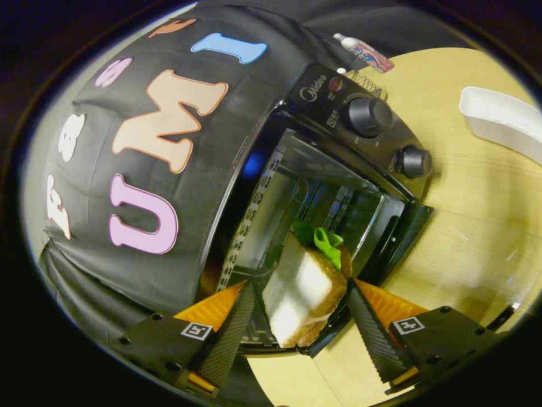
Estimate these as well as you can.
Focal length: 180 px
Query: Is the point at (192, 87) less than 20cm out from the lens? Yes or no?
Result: No
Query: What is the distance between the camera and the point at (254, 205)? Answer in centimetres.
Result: 10.5
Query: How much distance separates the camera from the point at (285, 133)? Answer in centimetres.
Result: 9.7
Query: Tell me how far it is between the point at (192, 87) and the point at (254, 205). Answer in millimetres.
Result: 637
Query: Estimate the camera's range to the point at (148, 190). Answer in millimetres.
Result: 519
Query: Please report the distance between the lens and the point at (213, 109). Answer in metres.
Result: 0.513
